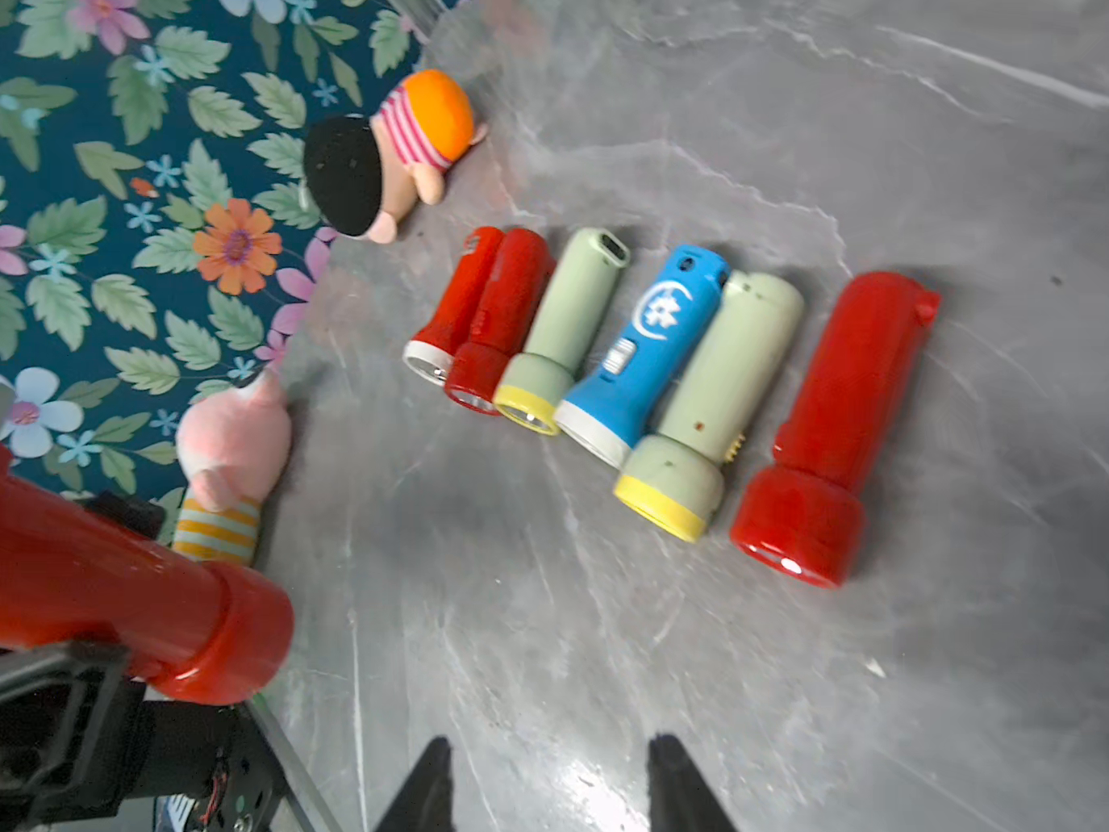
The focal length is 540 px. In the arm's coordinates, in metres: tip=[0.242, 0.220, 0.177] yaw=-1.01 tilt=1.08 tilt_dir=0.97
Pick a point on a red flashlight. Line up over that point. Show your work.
Red flashlight: pixel (524, 265)
Spot straight below the gripper: (796, 764)
Error right in the image: about -0.108 m
Error up in the image: about 0.281 m
Image right, in the arm's axes = (cos(yaw), sin(yaw)) = (cos(-1.01), sin(-1.01)) = (0.532, -0.847)
Image up, in the arm's axes = (-sin(yaw), cos(yaw)) = (0.847, 0.532)
Move = error right * image right + error up * image up = -0.108 * (0.532, -0.847) + 0.281 * (0.847, 0.532) = (0.181, 0.241) m
New position = tip + move = (0.242, 0.220) + (0.181, 0.241) = (0.423, 0.461) m
Distance to move = sqrt(0.181^2 + 0.241^2) = 0.301 m
Lined up already (within 0.02 m)? 0.301 >= 0.02, so no
